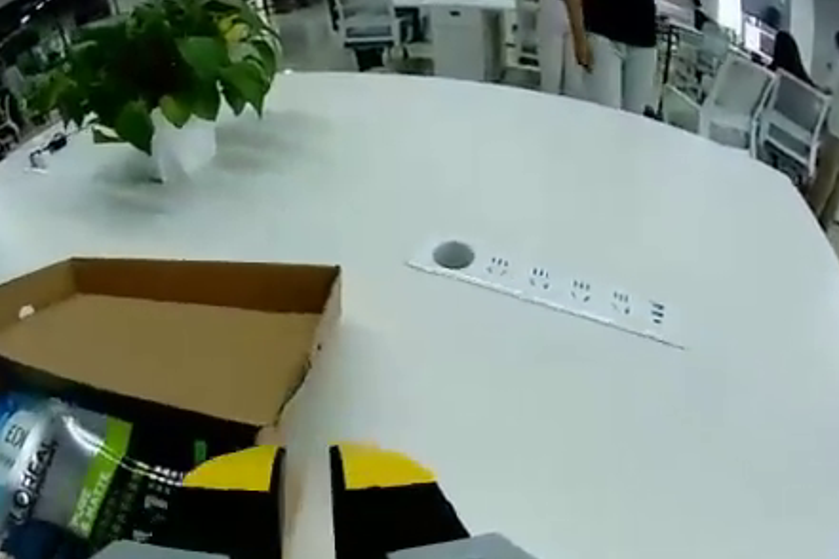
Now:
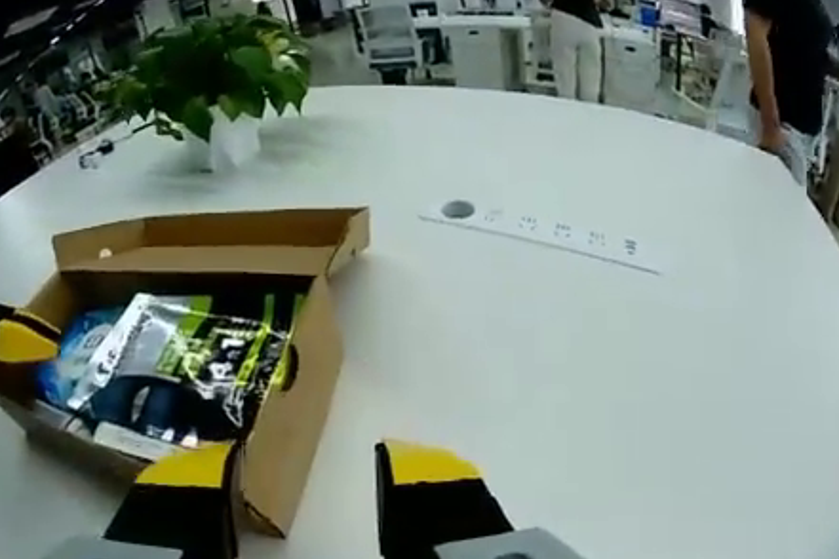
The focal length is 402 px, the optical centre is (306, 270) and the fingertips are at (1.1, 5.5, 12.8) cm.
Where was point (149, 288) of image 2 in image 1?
[71, 391]
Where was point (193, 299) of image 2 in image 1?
[112, 425]
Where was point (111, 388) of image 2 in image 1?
[29, 532]
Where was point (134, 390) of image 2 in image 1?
[52, 544]
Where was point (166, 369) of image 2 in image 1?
[82, 526]
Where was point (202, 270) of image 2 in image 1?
[130, 378]
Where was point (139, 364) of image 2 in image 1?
[55, 507]
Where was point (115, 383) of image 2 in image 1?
[32, 526]
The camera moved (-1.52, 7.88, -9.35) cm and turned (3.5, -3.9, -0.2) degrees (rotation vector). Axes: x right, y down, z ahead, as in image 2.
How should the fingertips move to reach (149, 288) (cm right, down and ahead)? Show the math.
Match in image 1: (71, 391)
Lens distortion: too large to triangulate
Estimated depth ≈ 33.0 cm
Right of the camera ≈ -13.6 cm
Down from the camera ≈ 1.6 cm
From the fingertips = (right, down, depth) − fingertips = (-13.6, 1.6, 33.0) − (1.1, 5.5, 12.8) = (-14.7, -3.9, 20.2) cm
Would the fingertips close on that exact spot? no
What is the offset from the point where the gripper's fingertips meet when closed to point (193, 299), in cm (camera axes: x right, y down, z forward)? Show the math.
Match in image 1: (112, 425)
Lens distortion: too large to triangulate
Estimated depth ≈ 30.0 cm
Right of the camera ≈ -8.7 cm
Down from the camera ≈ 2.3 cm
From the fingertips = (right, down, depth) − fingertips = (-8.7, 2.3, 30.0) − (1.1, 5.5, 12.8) = (-9.8, -3.2, 17.2) cm
Would the fingertips close on that exact spot? no
